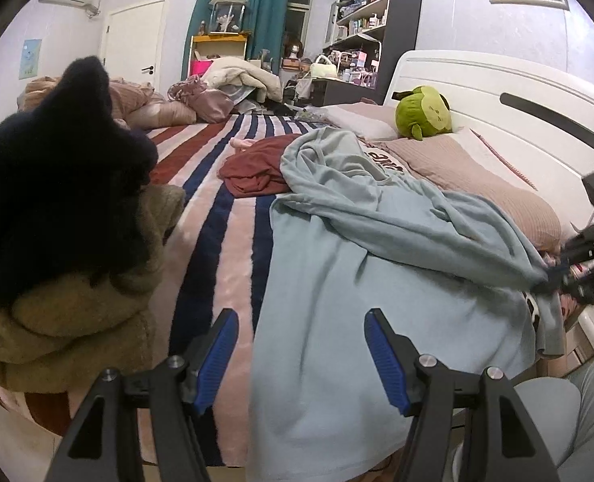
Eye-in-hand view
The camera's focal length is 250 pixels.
(1) Pixel 364,291 nearer to the lens than pixel 345,396?
A. Yes
B. No
Solution: B. No
(2) Let me know the depth of pixel 196,211.
A. 91mm
B. 339mm
C. 47mm
D. 176mm
Solution: B. 339mm
(3) Looking at this photo, what's the depth of pixel 251,203?
A. 1440mm
B. 194mm
C. 379mm
D. 739mm
Solution: C. 379mm
(4) Is pixel 403,222 in front of pixel 140,91, as seen from the camera?
A. No
B. Yes
Solution: B. Yes
(5) Estimate depth: pixel 144,416.
A. 247mm
B. 115mm
Solution: B. 115mm
(6) Tell me how far it is between pixel 345,396 and pixel 364,291.
A. 331mm
B. 232mm
C. 115mm
D. 163mm
Solution: C. 115mm
